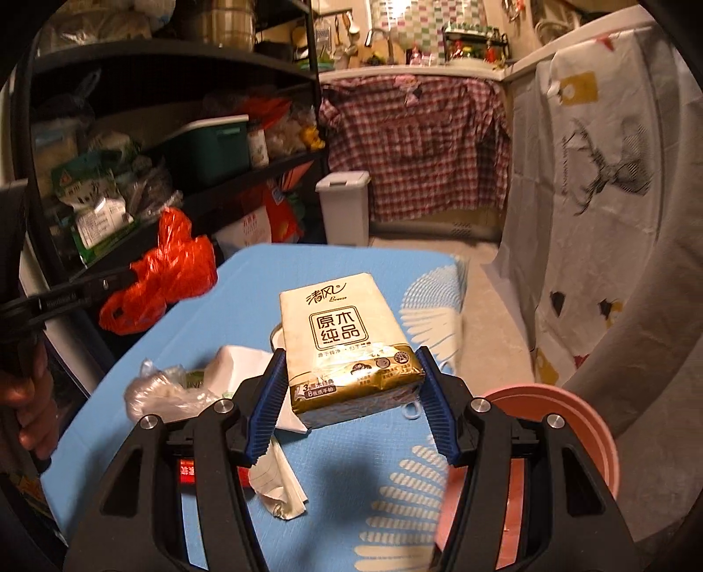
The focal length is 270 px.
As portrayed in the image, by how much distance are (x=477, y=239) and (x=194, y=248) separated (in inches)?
50.89

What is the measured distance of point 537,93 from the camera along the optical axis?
1.465 feet

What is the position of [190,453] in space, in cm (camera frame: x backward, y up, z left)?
(-6.1, -5.1, 4.9)

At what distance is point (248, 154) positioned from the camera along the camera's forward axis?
67.2 cm

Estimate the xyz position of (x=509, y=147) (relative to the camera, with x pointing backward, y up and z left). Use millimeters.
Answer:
(-856, 580, -650)

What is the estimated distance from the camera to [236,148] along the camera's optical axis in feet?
1.982

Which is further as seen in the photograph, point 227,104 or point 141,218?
point 227,104

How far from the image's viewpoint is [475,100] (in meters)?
0.799

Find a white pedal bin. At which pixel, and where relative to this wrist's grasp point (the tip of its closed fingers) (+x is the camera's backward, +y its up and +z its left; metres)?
(345,207), offset (-0.902, 0.358, 0.026)

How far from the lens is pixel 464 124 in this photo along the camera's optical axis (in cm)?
89.5

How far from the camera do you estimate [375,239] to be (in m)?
1.300

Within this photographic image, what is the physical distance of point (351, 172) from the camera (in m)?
1.110

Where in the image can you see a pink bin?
(567, 414)

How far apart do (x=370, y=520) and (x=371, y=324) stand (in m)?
0.169

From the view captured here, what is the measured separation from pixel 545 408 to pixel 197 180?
2.592ft

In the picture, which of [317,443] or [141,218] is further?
[141,218]

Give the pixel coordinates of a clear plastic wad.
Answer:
(162, 396)

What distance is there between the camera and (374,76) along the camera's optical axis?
88.0 centimetres

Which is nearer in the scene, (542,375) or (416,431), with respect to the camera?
(416,431)

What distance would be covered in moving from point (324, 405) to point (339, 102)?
121.9cm

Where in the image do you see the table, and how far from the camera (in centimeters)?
(364, 467), 19.6 centimeters
